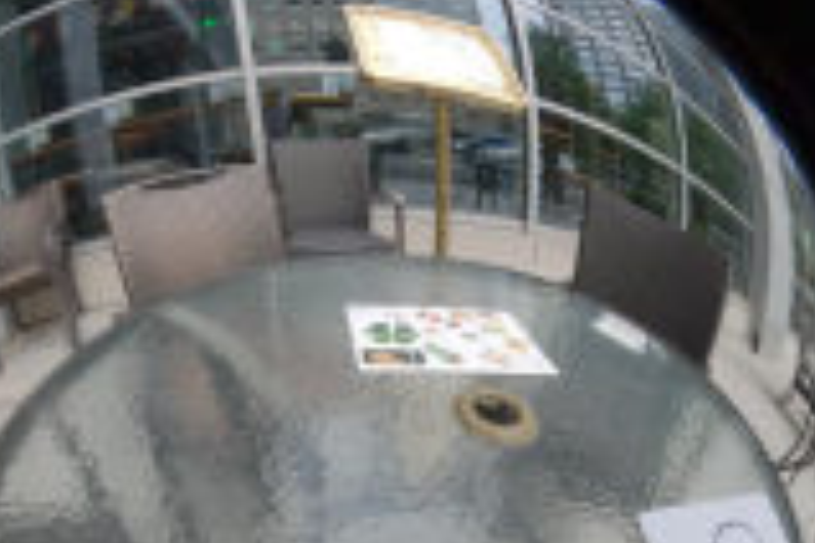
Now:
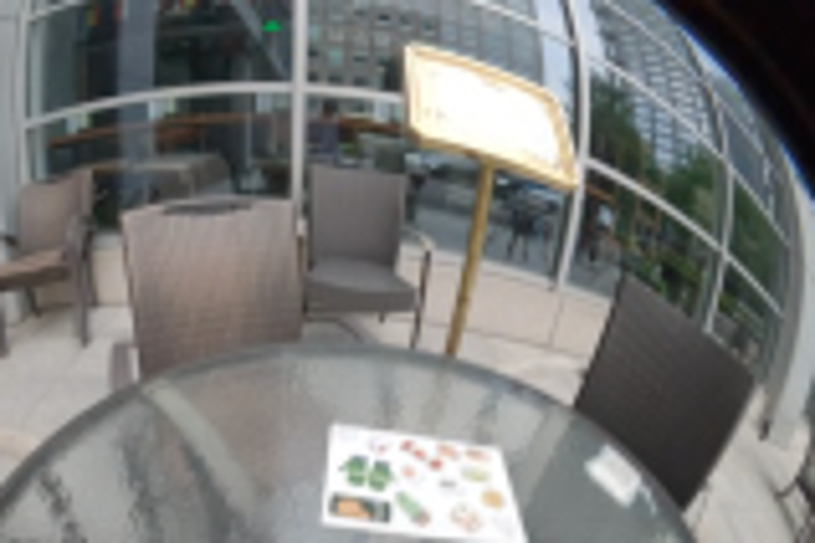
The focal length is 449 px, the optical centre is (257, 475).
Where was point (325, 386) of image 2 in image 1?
[331, 284]
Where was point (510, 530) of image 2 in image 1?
[539, 364]
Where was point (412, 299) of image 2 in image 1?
[392, 253]
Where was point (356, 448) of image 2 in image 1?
[374, 318]
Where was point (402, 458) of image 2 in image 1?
[420, 322]
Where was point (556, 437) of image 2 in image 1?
[557, 310]
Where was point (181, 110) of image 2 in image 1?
[136, 112]
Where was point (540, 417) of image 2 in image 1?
[538, 298]
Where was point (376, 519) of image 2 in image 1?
[411, 363]
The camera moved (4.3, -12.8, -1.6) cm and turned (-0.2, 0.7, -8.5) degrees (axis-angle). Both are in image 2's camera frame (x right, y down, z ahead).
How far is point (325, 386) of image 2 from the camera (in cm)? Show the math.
Same point in image 1: (331, 284)
Lens distortion: too large to triangulate
Estimated depth ≈ 59.4 cm
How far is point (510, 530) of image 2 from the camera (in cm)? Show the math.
Same point in image 1: (539, 364)
Lens distortion: too large to triangulate
Estimated depth ≈ 41.2 cm
